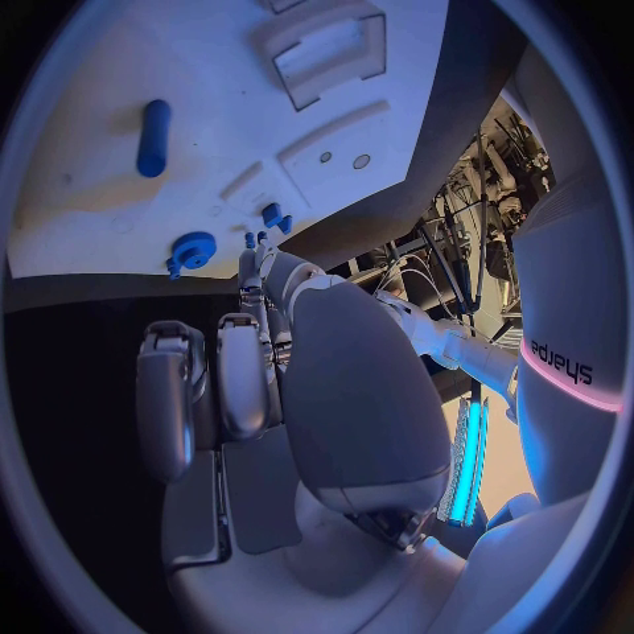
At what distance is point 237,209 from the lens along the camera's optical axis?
0.18 metres

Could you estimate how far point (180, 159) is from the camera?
0.09 meters

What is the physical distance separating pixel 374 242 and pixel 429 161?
36.2 cm

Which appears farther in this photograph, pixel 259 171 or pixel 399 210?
pixel 399 210

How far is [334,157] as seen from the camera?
0.16 metres

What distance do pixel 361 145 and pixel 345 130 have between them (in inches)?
1.32

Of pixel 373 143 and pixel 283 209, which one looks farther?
pixel 283 209

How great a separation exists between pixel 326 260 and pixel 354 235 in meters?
0.14

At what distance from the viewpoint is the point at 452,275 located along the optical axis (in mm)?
571

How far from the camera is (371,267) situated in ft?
5.75

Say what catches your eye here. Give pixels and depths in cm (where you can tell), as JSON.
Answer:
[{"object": "cylinder", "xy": [153, 139]}, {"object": "gear", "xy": [194, 252], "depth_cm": 18.9}]

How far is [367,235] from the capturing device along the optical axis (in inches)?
19.00

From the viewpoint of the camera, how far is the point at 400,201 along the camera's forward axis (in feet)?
1.08

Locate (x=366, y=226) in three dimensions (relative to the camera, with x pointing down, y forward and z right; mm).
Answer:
(-179, 407, 135)

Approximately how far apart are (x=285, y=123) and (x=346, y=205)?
0.594ft

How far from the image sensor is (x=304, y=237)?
34.2cm

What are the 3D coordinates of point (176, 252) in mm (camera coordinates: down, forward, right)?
(-63, 175, -168)

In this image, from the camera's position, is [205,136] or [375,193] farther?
[375,193]
